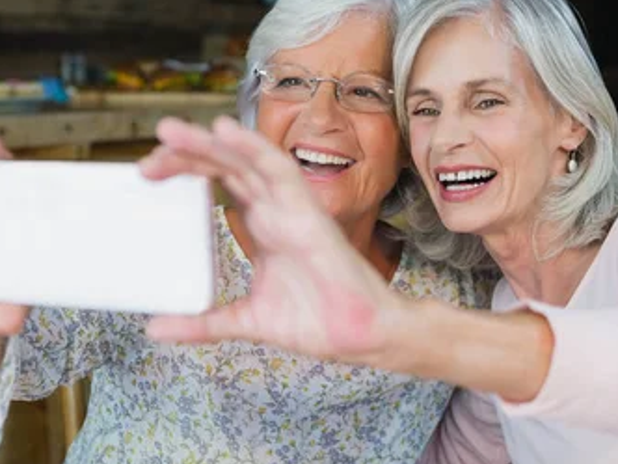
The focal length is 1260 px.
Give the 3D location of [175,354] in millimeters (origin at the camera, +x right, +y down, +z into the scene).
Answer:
(-166, 154, 1587)

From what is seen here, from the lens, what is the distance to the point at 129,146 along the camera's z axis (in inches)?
144

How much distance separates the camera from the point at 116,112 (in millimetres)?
3505

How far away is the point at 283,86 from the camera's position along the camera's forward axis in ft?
5.44

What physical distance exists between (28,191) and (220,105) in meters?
3.14

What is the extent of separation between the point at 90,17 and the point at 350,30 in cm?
425

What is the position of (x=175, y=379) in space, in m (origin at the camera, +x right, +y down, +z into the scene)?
(-0.17, 0.19, 1.60)

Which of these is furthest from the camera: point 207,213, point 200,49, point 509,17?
point 200,49

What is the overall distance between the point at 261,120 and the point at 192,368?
337 millimetres

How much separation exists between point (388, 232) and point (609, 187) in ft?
1.22

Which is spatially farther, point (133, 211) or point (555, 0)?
point (555, 0)

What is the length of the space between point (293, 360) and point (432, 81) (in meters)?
0.39

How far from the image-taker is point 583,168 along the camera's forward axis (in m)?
1.52

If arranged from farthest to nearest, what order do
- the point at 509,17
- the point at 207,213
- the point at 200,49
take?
the point at 200,49, the point at 509,17, the point at 207,213

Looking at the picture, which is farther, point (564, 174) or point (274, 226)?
point (564, 174)

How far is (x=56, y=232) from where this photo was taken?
0.87m

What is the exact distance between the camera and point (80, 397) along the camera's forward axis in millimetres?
1888

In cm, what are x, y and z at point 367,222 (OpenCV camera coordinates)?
(8, -1, 172)

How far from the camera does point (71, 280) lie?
2.82 feet

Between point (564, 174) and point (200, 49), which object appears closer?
point (564, 174)

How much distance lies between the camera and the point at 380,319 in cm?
84

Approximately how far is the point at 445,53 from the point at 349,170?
22cm

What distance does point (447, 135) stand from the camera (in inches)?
57.4
